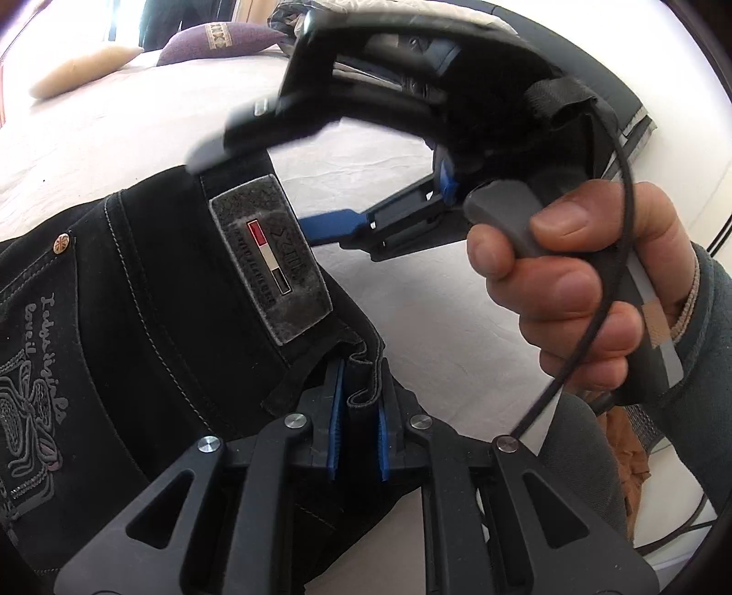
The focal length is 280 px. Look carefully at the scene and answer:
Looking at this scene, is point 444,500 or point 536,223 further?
point 536,223

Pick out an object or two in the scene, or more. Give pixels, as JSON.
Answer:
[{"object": "bed", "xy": [114, 137]}, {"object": "black pants", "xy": [137, 329]}]

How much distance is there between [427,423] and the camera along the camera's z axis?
72mm

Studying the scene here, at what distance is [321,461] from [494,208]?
0.09m

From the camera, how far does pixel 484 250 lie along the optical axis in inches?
3.30

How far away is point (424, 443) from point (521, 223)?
0.244 ft

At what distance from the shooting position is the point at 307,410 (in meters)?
0.08

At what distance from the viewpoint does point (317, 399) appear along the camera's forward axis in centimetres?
8.5

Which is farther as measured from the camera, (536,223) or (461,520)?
(536,223)

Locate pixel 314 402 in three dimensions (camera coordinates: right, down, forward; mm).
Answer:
(-15, 35, 84)

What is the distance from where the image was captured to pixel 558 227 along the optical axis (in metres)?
0.07

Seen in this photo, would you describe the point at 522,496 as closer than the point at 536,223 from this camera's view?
Yes

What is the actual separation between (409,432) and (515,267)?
63 mm

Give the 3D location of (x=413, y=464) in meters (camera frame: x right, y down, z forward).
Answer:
(0.014, 0.043, 0.060)

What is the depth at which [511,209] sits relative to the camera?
0.08 metres

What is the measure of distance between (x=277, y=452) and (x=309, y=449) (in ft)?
0.03

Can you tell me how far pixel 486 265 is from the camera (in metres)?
0.09

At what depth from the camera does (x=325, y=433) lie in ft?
0.23
